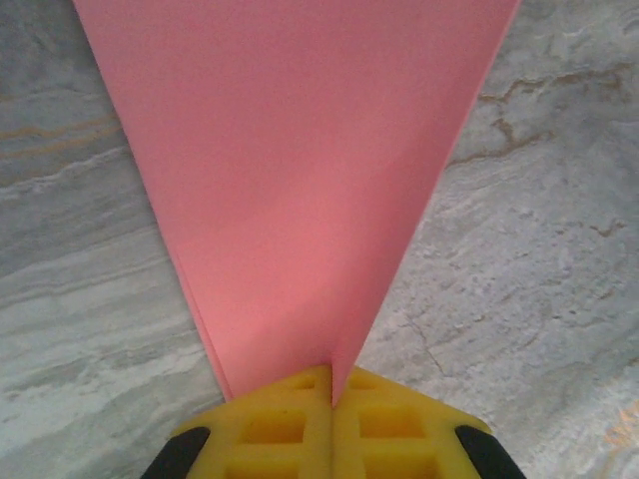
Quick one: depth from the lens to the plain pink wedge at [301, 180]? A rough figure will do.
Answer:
9 cm
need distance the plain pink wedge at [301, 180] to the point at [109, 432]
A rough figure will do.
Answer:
7 cm
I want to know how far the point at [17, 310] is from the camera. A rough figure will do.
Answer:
7 cm
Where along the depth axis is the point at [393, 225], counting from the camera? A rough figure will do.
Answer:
10 cm
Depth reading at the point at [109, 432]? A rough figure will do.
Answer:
8 cm
